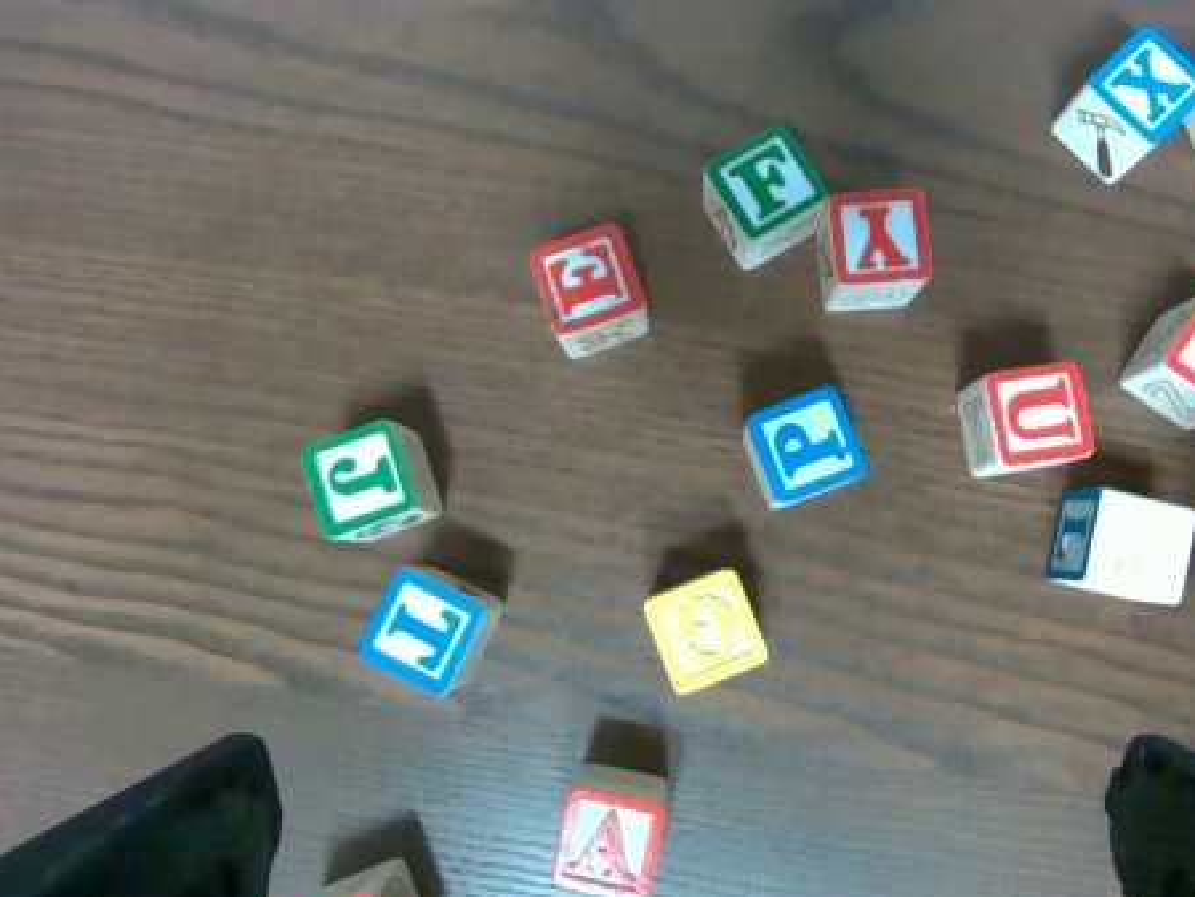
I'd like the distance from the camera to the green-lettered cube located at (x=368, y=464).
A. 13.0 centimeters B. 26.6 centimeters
B
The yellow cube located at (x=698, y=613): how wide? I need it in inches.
1.2 inches
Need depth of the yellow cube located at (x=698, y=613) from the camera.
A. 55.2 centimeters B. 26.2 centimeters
B
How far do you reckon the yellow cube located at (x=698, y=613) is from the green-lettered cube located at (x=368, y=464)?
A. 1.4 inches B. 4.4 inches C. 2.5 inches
B
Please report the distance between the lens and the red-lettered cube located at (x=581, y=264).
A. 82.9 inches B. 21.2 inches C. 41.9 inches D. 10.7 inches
D
